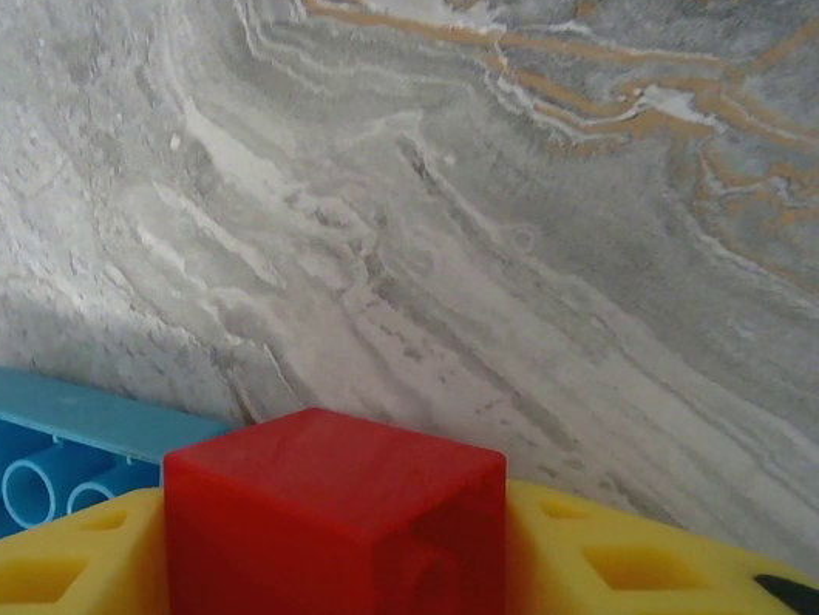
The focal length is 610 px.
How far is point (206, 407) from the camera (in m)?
0.119
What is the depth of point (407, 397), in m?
0.103
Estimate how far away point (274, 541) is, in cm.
7.2
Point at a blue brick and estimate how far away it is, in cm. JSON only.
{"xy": [13, 450], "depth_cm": 11.7}
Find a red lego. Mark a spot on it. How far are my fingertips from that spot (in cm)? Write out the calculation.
Where the fingertips would meet: pixel (333, 516), depth ~ 9.3 cm
Red lego: pixel (333, 535), depth ~ 6.7 cm
Forward = object depth - fingertip depth = 6.7 - 9.3 = -2.6 cm
Right of the fingertips ~ 0.0 cm
Down from the fingertips ~ -0.8 cm
Distance = sqrt(forward**2 + right**2 + down**2) = sqrt((-2.6)**2 + 0.0**2 + (-0.8)**2) = 2.7 cm
